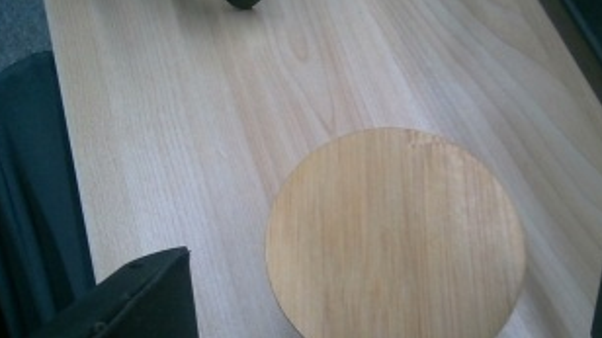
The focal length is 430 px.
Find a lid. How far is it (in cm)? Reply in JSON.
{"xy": [393, 253], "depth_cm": 10.9}
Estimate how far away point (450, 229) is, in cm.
11.2
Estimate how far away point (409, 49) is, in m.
0.24
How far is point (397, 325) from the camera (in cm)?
10.3
